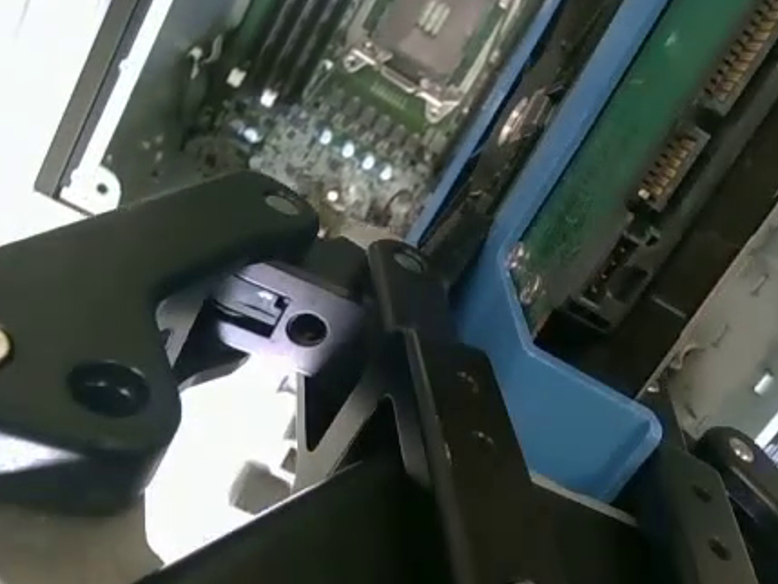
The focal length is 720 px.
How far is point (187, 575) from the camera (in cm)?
6.2
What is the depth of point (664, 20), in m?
0.125
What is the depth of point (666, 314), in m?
0.116
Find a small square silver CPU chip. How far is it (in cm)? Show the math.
Position in the image: (430, 22)
Opposite edges: (393, 0), (471, 39)
Apparent span = sqrt((471 - 393)^2 + (39 - 0)^2) = 87 px
Real span ≈ 5.1 cm
Depth = focal length * real span / apparent span = 720 * 5.1 / 87 = 42.2 cm
